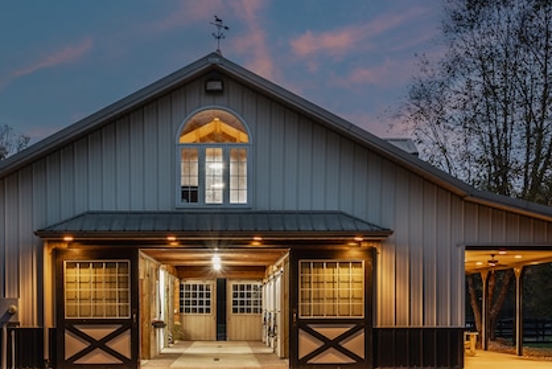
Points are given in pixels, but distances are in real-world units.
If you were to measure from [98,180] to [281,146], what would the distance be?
389cm

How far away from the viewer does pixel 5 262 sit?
43.3ft

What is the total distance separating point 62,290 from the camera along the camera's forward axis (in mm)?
13008

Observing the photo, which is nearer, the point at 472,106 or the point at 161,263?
the point at 161,263

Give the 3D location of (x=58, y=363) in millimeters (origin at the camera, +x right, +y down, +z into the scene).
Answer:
(-4325, 3547, 12911)

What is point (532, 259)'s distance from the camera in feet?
57.7

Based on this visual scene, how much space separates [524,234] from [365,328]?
386 centimetres

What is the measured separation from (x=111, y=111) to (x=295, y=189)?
407 cm

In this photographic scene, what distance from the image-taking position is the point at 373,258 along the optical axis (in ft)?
43.7

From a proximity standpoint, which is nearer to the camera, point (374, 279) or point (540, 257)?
point (374, 279)

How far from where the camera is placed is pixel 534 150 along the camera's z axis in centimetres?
2327

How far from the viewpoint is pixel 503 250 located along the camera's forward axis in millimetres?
14114

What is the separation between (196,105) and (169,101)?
559 mm

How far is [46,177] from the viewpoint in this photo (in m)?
13.5

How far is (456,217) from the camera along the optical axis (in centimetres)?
1375

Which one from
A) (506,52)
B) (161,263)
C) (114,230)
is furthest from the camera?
(506,52)

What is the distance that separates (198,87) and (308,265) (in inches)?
172

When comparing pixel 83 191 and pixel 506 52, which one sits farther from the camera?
pixel 506 52

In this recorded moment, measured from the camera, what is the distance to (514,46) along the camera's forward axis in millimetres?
22502

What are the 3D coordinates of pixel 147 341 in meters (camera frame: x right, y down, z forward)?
(-3.09, 3.77, 15.66)

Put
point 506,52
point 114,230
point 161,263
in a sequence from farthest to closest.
point 506,52 > point 161,263 > point 114,230

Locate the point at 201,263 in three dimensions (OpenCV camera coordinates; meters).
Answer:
(-2.38, 2.53, 20.93)

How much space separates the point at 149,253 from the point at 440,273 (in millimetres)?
6723
